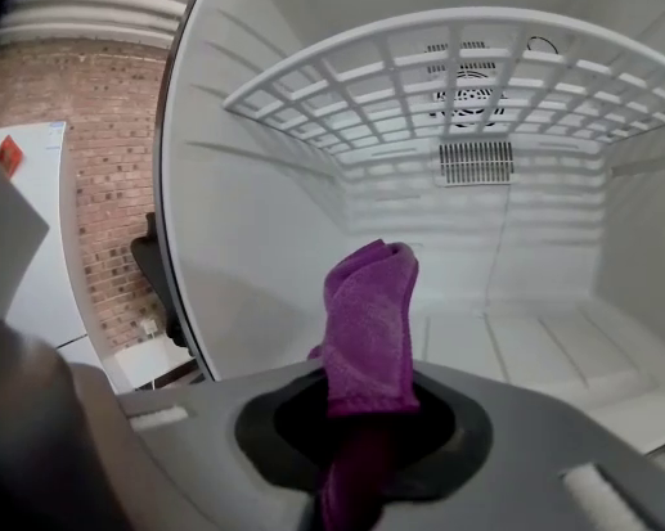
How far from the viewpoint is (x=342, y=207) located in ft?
0.829

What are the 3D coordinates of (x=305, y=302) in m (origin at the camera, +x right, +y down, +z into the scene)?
(-0.026, 0.036, 0.187)

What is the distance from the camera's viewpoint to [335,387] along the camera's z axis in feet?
0.238

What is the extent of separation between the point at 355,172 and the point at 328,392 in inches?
9.58

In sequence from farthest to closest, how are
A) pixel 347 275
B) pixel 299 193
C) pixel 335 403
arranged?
1. pixel 299 193
2. pixel 347 275
3. pixel 335 403

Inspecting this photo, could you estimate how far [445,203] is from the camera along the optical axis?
0.651 feet

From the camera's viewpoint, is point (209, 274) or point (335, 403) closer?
point (335, 403)

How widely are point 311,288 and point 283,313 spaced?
0.043 meters

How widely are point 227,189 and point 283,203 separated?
5.3cm

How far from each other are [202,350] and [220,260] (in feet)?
0.190

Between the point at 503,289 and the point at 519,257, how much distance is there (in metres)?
0.043

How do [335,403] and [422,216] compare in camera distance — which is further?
[422,216]

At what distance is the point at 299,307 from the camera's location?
17.9 cm

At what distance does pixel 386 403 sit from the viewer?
0.064m

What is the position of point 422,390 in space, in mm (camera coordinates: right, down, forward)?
(35, 52, 66)

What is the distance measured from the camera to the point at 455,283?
0.206m

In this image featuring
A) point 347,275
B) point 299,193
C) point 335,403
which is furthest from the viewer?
point 299,193

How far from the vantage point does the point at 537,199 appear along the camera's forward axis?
14.1 cm

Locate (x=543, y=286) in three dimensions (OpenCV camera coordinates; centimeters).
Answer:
(24.4, 2.6, 14.8)

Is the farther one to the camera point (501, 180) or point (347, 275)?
point (501, 180)

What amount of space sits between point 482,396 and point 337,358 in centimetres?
6.2

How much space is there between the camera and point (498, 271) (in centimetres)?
17.8

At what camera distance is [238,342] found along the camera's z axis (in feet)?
0.418
